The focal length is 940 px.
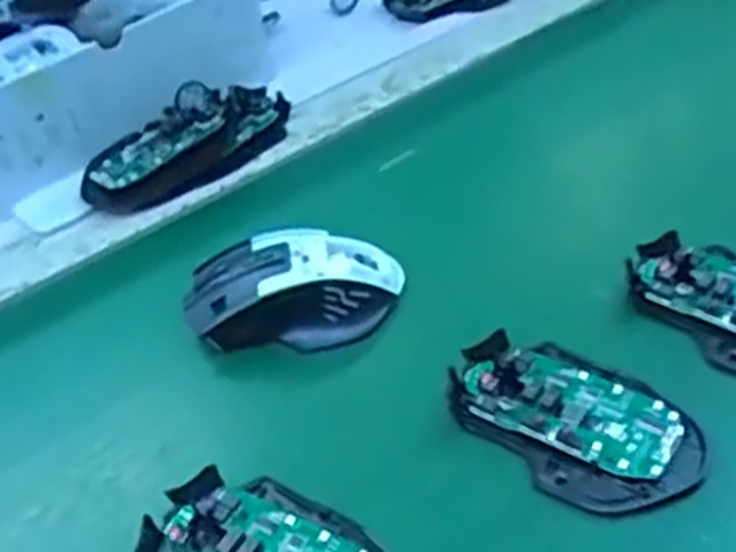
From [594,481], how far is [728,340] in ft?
0.348

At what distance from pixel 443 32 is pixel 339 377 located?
0.353 meters

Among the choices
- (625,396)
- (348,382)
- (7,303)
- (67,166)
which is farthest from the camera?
(67,166)

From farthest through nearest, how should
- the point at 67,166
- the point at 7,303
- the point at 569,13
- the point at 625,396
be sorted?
the point at 569,13 > the point at 67,166 > the point at 7,303 > the point at 625,396

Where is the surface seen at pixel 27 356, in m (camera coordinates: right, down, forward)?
(-0.188, 0.044, 0.519)

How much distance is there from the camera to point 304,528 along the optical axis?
399 millimetres

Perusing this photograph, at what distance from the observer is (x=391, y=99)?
0.667m

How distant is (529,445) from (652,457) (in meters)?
0.052

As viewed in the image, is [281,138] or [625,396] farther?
[281,138]

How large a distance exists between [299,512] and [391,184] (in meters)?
0.247

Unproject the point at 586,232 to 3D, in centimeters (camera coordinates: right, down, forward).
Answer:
(12.8, -2.6, 54.8)

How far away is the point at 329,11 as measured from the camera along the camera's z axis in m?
0.777

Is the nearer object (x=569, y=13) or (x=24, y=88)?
(x=24, y=88)

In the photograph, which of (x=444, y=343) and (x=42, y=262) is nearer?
(x=444, y=343)

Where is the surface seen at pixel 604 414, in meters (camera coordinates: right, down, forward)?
(0.106, 0.062, 0.422)

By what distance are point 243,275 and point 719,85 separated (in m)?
0.364

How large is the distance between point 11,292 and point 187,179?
12.9 centimetres

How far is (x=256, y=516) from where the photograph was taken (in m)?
0.405

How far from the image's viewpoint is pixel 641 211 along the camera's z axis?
0.562 m

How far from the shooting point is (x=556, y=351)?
1.515ft

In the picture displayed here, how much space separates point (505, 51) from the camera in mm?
698

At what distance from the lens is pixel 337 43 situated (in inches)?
28.77

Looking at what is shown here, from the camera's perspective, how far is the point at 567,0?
2.450 ft
